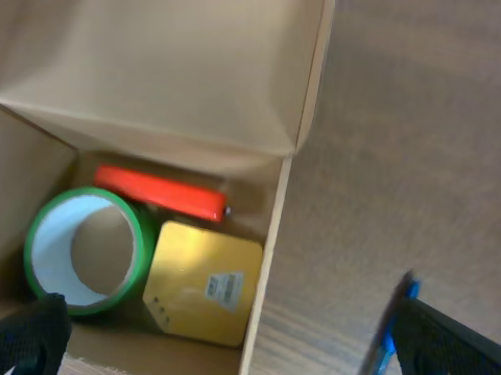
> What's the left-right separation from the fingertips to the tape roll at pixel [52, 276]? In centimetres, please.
Probably 13.7 cm left.
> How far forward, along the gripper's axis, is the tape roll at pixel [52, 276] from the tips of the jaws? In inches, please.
Looks like 5.2 in.
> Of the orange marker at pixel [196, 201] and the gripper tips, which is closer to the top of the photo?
The orange marker at pixel [196, 201] is closer to the top edge than the gripper tips.
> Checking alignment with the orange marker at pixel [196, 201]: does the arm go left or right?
It's left for the orange marker at pixel [196, 201].
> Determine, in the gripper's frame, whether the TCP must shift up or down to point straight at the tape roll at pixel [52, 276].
In gripper coordinates, pointing straight at the tape roll at pixel [52, 276] requires the gripper to move down.
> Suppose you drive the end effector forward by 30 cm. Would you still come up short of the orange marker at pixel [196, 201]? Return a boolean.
False
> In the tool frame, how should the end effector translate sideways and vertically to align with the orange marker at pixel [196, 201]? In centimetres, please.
Move the gripper 2.8 cm left and 4.7 cm down.
